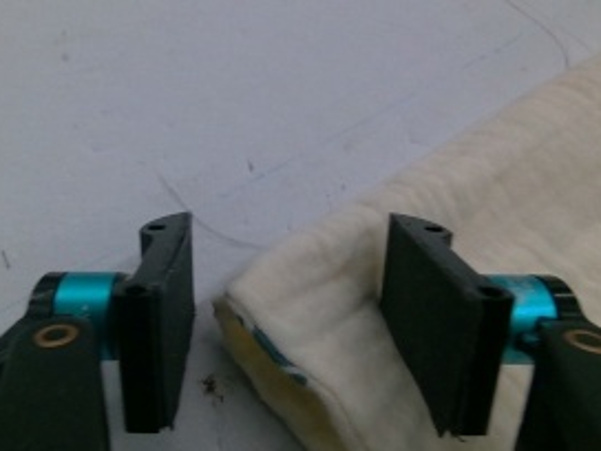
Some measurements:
Is it the case that the spot at [586, 1] is closer to the camera than the spot at [199, 206]? (yes/no) No.
The spot at [151, 421] is it farther from camera than the cloth located at [538, 197]? (yes/no) No.
Determine the distance from the cloth located at [538, 197] to the spot at [487, 113]. No need to be exact. Tell me briefly. Around 31 mm.
For my depth test, please say which of the spot at [487, 113] and the spot at [140, 169] is the farther object. Answer in a sentence. It would be the spot at [487, 113].
how far away is the spot at [429, 166] from the camera in this shot
No need to be exact. Answer in a sentence. It's 129 mm away.
